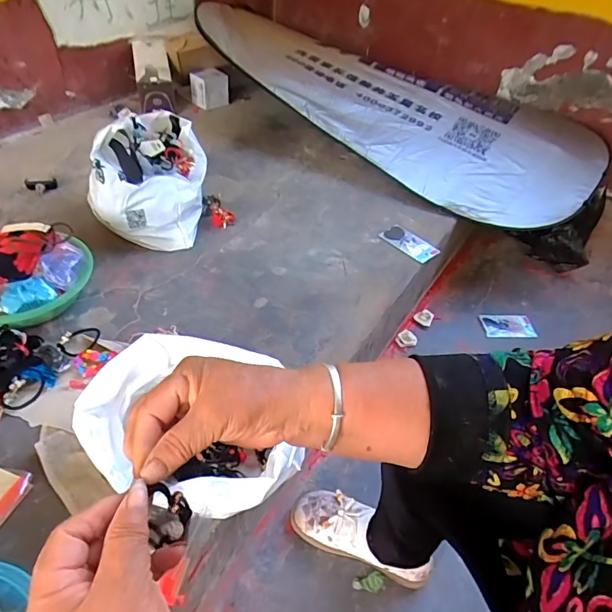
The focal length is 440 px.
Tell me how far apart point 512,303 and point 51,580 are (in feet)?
4.086

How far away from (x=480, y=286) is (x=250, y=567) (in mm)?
944

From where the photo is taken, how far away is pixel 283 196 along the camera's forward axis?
1213 mm

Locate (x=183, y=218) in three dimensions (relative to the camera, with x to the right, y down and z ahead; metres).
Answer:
(-0.278, -0.199, 1.008)

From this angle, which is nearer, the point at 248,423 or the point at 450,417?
the point at 248,423

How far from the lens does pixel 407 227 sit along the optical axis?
3.713 feet

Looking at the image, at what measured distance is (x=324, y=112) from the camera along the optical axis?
1.379 meters

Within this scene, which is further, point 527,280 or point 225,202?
point 527,280

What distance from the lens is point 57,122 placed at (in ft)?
4.830

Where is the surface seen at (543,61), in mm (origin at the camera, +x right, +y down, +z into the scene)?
(804, -831, 1509)

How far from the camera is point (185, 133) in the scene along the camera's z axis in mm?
1075

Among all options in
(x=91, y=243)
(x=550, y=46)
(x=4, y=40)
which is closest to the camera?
(x=91, y=243)

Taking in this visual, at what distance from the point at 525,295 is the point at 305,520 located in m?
0.901

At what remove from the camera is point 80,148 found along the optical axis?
1312 mm

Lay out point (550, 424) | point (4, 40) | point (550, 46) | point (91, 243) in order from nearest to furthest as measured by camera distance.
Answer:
point (550, 424)
point (91, 243)
point (4, 40)
point (550, 46)

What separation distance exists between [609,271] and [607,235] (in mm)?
156

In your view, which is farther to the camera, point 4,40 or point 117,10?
point 117,10

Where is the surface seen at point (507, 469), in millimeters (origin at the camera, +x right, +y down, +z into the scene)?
(151, 122, 334)

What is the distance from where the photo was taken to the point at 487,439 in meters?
0.327

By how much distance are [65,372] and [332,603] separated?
1.854ft

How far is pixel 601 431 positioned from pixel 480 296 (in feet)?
3.365

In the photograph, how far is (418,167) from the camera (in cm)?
125.7

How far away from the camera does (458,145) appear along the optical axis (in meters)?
1.345
